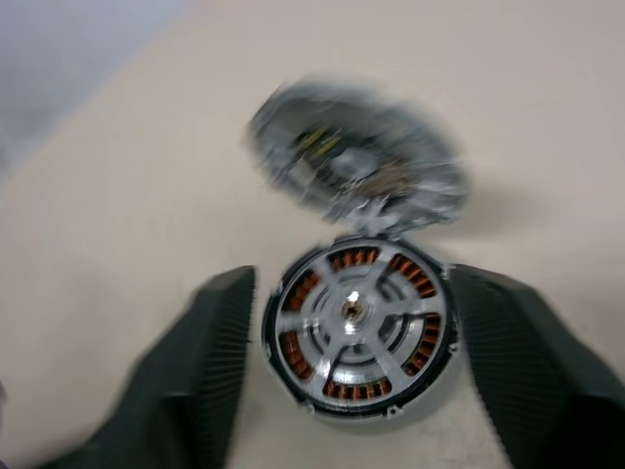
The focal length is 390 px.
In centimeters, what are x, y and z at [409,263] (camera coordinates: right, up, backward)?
(4.8, -1.3, -18.5)

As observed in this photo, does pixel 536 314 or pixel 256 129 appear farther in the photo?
pixel 256 129

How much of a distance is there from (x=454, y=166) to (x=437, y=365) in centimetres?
7.7

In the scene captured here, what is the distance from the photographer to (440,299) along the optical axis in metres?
0.168

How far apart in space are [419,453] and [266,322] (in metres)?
0.088

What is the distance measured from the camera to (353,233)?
205 mm

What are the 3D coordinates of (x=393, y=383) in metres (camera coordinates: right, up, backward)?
(0.034, -0.059, -0.154)

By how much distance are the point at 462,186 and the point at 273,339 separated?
0.359 ft

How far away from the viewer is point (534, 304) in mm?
74

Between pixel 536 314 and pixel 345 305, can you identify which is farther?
pixel 345 305

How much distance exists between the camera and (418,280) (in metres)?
0.180

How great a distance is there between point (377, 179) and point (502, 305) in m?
0.099

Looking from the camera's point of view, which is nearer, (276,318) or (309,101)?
(309,101)

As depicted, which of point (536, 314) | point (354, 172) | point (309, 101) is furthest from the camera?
point (354, 172)

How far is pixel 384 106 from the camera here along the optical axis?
12.8cm

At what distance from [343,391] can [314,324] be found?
3.5 centimetres

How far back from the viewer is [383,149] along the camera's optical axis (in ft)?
0.492

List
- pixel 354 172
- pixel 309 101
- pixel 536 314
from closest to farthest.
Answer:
pixel 536 314, pixel 309 101, pixel 354 172

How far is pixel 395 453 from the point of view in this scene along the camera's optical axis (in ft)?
0.521

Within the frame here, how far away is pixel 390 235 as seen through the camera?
0.195 metres

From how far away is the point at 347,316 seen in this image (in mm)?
181

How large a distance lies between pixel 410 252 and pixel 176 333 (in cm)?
13.7

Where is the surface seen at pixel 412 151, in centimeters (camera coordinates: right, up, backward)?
(3.8, 3.1, -14.3)
